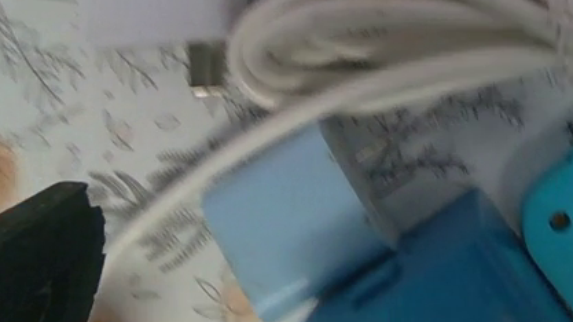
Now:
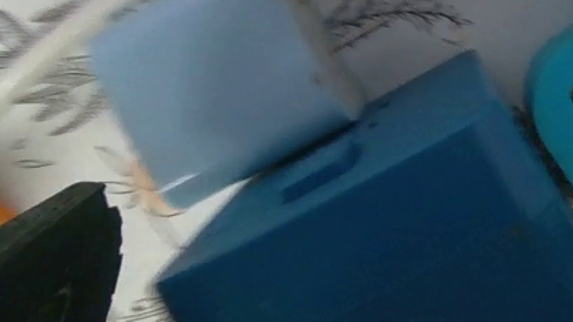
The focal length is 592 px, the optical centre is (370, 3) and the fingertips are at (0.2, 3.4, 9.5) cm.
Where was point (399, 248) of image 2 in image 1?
out of view
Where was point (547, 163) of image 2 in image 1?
[539, 275]
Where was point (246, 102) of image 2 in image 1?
[317, 238]
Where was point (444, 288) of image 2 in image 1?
out of view
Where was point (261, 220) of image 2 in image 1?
out of view
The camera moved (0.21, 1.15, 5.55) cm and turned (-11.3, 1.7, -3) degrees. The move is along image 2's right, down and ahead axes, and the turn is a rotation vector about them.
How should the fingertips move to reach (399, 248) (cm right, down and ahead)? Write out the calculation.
Same point in image 1: out of view, so can't triangulate
Depth: about 8.1 cm
Right of the camera = (x - centre x) * depth / focal length = (399 - 370) * 8.1 / 592 = 0.4 cm
Down from the camera = (y - centre y) * depth / focal length = (248 - 3) * 8.1 / 592 = 3.4 cm
From the fingertips = (right, down, depth) - fingertips = (0.4, 3.4, 8.1) - (0.2, 3.4, 9.5) = (0.2, 0.0, -1.4) cm
Between the fingers? yes
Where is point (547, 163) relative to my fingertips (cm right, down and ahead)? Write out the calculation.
Same point in image 1: (539, 275)
Lens distortion: small
Without the rotation = (539, 275) rotated by (11.3, -1.7, 3) degrees = (499, 150)
Parallax in x = 499 - 547 = -48 px
Pixels from centre = 499 - 370 = 129 px
Depth = (focal length * move right - pixels from centre * move ahead) / parallax = (592 * 0.21 - 129 * 5.55) / (-48) = (124.32 - 715.95) / (-48) = -591.63 / (-48) = 12.3 cm
Right of the camera = (x - centre x) * depth / focal length = (547 - 370) * 12.3 / 592 = 3.7 cm
Down from the camera = (y - centre y) * depth / focal length = (163 - 3) * 12.3 / 592 = 3.3 cm
From the fingertips = (right, down, depth) - fingertips = (3.7, 3.3, 12.3) - (0.2, 3.4, 9.5) = (3.5, -0.1, 2.8) cm
Between the fingers? no
